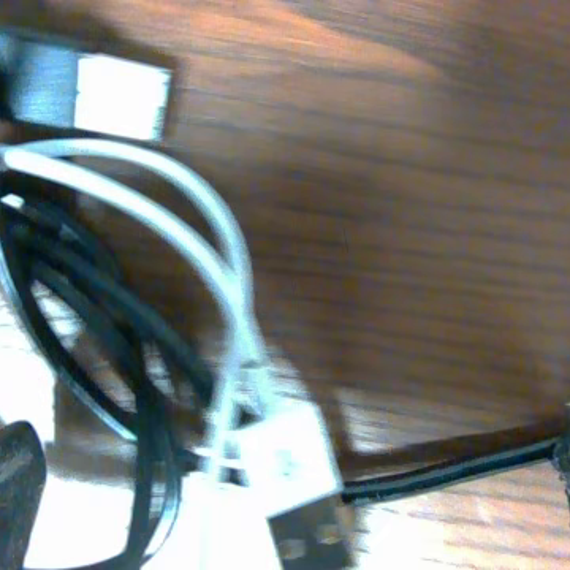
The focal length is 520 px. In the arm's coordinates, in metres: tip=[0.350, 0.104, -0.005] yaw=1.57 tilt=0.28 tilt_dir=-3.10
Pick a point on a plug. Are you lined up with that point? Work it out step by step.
Plug: at (285, 452)
Spot straight below the gripper: (285, 466)
Error right in the image: about 0.000 m
Error up in the image: about 0.003 m
Image right, in the arm's axes = (cos(yaw), sin(yaw)) = (cos(1.57), sin(1.57)) = (0.001, 1.000)
Image up, in the arm's axes = (-sin(yaw), cos(yaw)) = (-1.000, 0.001)
Move = error right * image right + error up * image up = 0.000 * (0.001, 1.000) + 0.003 * (-1.000, 0.001) = (-0.003, 0.000) m
New position = tip + move = (0.350, 0.104) + (-0.003, 0.000) = (0.347, 0.104) m
Length of the move = sqrt((-0.003)^2 + 0.000^2) = 0.003 m
Lined up (within 0.02 m)? 0.003 < 0.02, so yes
